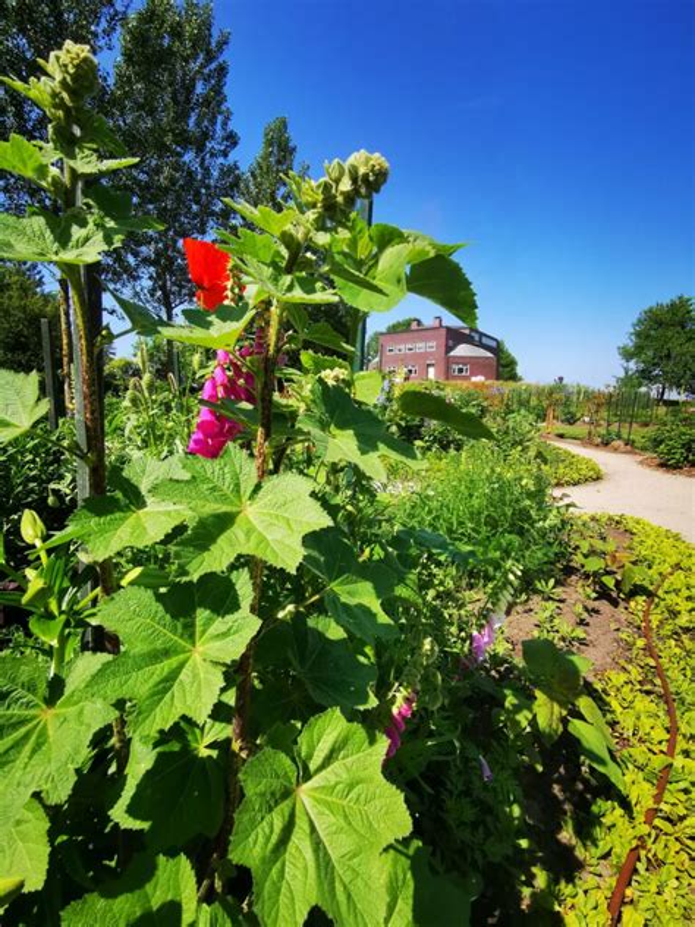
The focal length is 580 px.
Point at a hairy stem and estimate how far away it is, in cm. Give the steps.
Position in the image: (255, 607)
Edges: (203, 898), (277, 304)
Size in the image = √((277 − 203)² + (898 − 304)²) = 599 px
True size ≈ 87.4 cm
Distance from the camera = focal length × true size / size in the image = 580 × 87.4 / 599 = 84.6 cm
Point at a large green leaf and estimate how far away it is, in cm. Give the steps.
Position in the image: (242, 514)
Edges: (157, 496), (329, 524)
Size in the image = √((329 − 157)² + (524 − 496)²) = 174 px
True size ≈ 22.3 cm
Distance from the camera = focal length × true size / size in the image = 580 × 22.3 / 174 = 74.3 cm
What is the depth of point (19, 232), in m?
0.760
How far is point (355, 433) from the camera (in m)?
0.809
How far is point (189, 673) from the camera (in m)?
0.766
